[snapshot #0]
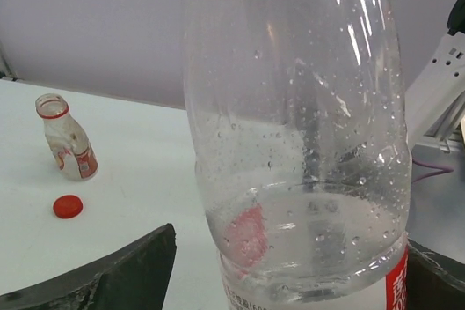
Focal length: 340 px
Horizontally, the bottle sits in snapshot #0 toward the left.
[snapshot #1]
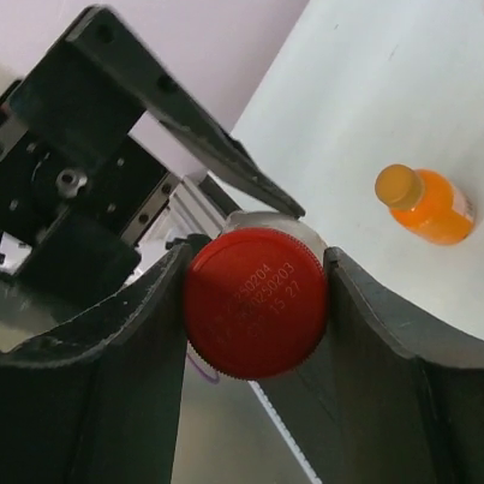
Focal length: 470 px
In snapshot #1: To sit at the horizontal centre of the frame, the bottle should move left.
